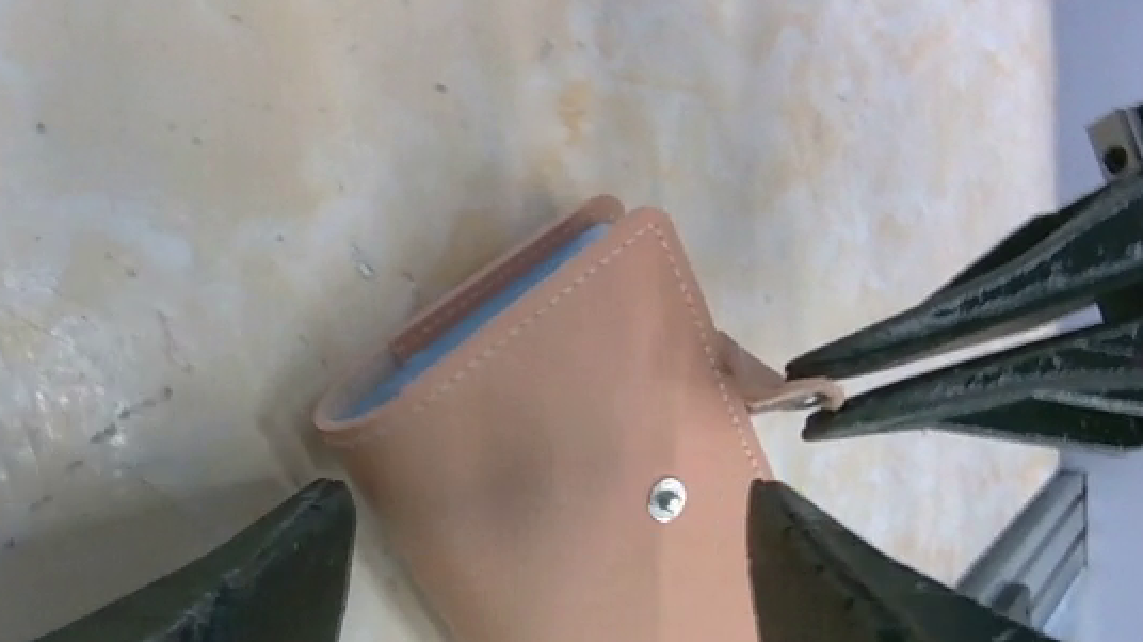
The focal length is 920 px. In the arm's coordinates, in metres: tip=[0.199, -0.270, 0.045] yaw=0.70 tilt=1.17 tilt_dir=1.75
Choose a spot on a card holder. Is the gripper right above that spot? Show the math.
Card holder: pixel (540, 436)
Going straight down, the gripper lands at: (491, 500)
Error right in the image ~ 0.008 m
Error up in the image ~ 0.011 m
Image right, in the arm's axes = (cos(yaw), sin(yaw)) = (cos(0.70), sin(0.70)) = (0.765, 0.644)
Image up, in the arm's axes = (-sin(yaw), cos(yaw)) = (-0.644, 0.765)
Move = error right * image right + error up * image up = 0.008 * (0.765, 0.644) + 0.011 * (-0.644, 0.765) = (-0.001, 0.014) m
Goal = tip + move = (0.199, -0.270) + (-0.001, 0.014) = (0.198, -0.256) m
Distance to move = sqrt((-0.001)**2 + 0.014**2) = 0.014 m
Lined up (within 0.02 m)? 0.014 < 0.02, so yes
